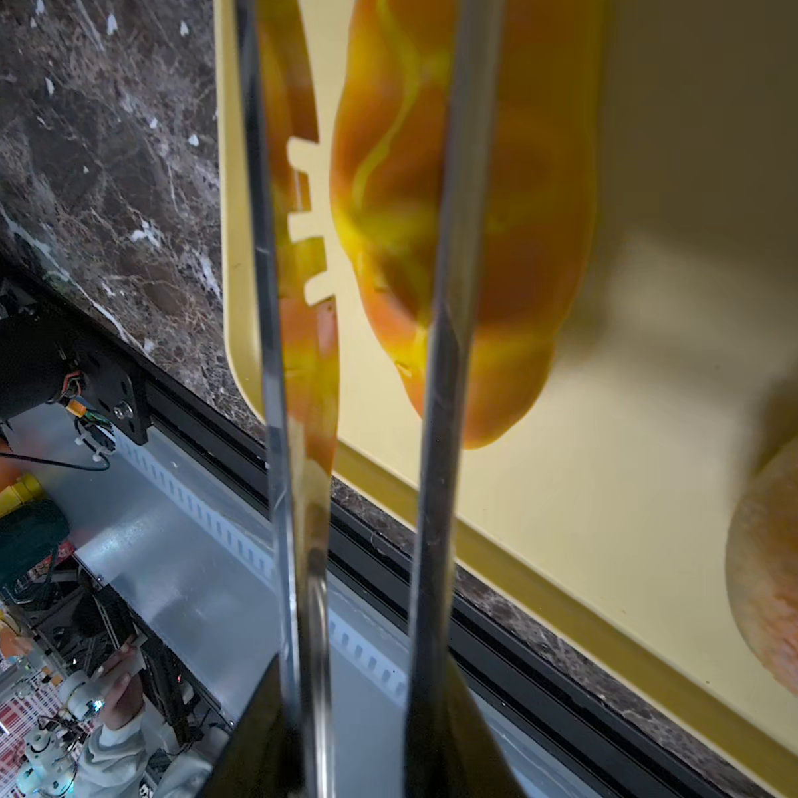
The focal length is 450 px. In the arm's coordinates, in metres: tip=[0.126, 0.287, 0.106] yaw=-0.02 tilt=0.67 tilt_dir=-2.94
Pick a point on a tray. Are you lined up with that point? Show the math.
Tray: pixel (793, 275)
Spot straight below the gripper: (511, 455)
Gap right in the image ≈ 0.045 m
Gap up in the image ≈ 0.066 m
Image right, in the arm's axes = (cos(yaw), sin(yaw)) = (cos(-0.02), sin(-0.02)) = (1.000, -0.020)
Image up, in the arm's axes = (-sin(yaw), cos(yaw)) = (0.020, 1.000)
Move = gap right × image right + gap up × image up = 0.045 × (1.000, -0.020) + 0.066 × (0.020, 1.000) = (0.046, 0.065) m
Goal = tip + move = (0.126, 0.287) + (0.046, 0.065) = (0.172, 0.352) m
Distance to move = √(0.046² + 0.065²) = 0.080 m
Lined up (within 0.02 m)? 0.080 ≥ 0.02, so no
